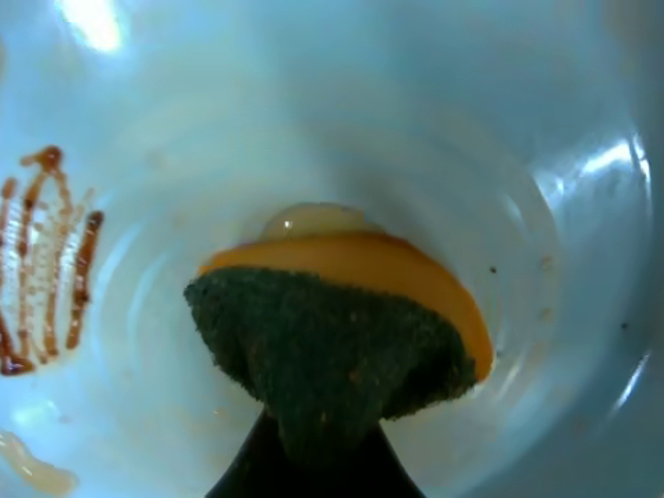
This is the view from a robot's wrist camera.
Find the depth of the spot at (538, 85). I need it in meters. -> about 0.080 meters
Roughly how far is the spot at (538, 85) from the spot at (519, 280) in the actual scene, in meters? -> about 0.040 meters
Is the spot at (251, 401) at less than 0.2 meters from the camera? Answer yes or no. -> yes
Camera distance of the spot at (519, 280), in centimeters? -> about 9.8 centimeters
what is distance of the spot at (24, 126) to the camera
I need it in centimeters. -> about 7.3 centimeters
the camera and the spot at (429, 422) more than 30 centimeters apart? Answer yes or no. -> no
